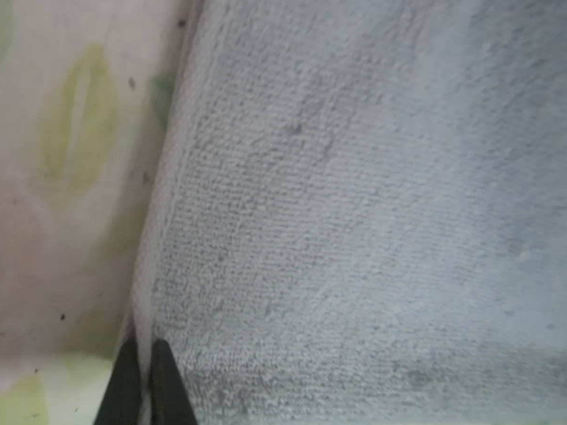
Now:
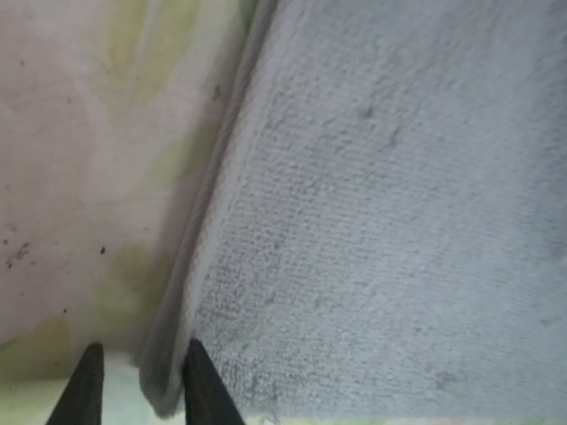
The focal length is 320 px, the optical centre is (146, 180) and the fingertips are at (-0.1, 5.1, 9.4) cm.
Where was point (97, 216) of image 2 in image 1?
[53, 290]
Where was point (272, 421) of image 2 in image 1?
out of view
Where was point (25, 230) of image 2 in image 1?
out of view
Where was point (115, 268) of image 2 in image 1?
[76, 330]
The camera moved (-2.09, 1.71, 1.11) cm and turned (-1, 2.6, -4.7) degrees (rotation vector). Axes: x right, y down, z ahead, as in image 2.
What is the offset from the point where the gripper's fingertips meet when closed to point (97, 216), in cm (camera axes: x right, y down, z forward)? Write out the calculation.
Same point in image 1: (53, 290)
Lens distortion: small
With the camera's turn undone = (53, 290) rotated by (1, -2.6, 4.7) degrees = (29, 277)
Parallax in x = 29 − 97 = -68 px
Pixels from centre = 29 − 146 = -117 px
Depth = (focal length × move right − pixels from centre × move ahead) / parallax = (320 × (-2.09) − (-117) × 1.11) / (-68) = (-668.8 − (-129.87)) / (-68) = -538.93 / (-68) = 7.9 cm
Right of the camera = (x − centre x) × depth / focal length = (97 − 146) × 7.9 / 320 = -1.2 cm
Down from the camera = (y − centre y) × depth / focal length = (216 − 180) × 7.9 / 320 = 0.9 cm
From the fingertips = (right, down, depth) − fingertips = (-1.2, 0.9, 7.9) − (-0.1, 5.1, 9.4) = (-1.1, -4.2, -1.5) cm
If I closed now, would that point be between the fingertips? no
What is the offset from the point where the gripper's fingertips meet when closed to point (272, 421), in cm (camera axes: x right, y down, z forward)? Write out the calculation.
Same point in image 1: out of view, so can't triangulate
Depth ≈ 12.5 cm
Right of the camera ≈ 5.0 cm
Down from the camera ≈ 8.8 cm
From the fingertips = (right, down, depth) − fingertips = (5.0, 8.8, 12.5) − (-0.1, 5.1, 9.4) = (5.1, 3.7, 3.1) cm
If I closed now, would that point be between the fingertips? no
